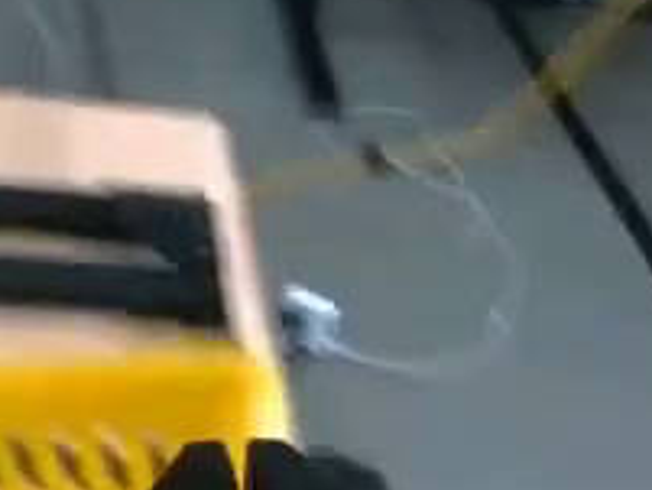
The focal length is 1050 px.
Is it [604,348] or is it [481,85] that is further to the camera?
[481,85]

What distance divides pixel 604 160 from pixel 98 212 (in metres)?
2.285

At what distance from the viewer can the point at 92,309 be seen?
50.2 centimetres

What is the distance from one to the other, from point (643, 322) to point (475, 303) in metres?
0.362

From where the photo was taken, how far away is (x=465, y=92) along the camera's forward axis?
2.745 metres

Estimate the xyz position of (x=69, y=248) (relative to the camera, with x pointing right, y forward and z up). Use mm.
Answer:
(-130, 524, -2)

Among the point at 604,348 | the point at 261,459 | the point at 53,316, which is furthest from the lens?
the point at 604,348

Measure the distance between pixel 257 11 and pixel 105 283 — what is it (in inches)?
92.52

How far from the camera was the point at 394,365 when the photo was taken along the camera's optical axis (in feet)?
6.174

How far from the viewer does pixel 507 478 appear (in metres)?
1.755

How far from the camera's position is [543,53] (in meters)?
3.073

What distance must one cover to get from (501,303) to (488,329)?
93 mm

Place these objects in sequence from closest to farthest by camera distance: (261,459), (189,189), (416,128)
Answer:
(261,459), (189,189), (416,128)

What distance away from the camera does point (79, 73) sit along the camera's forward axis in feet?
7.604

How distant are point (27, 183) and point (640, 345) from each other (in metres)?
1.781

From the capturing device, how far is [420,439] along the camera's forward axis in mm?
1759

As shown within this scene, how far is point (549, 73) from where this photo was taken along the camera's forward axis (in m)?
2.994

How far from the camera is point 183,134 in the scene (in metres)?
0.654

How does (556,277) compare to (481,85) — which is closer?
(556,277)

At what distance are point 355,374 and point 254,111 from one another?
793 millimetres

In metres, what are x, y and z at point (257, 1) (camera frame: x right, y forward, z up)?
(-0.188, 2.817, 0.636)

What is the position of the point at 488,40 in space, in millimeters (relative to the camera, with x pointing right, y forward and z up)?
(421, 2997, 547)

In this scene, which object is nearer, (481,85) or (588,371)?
(588,371)
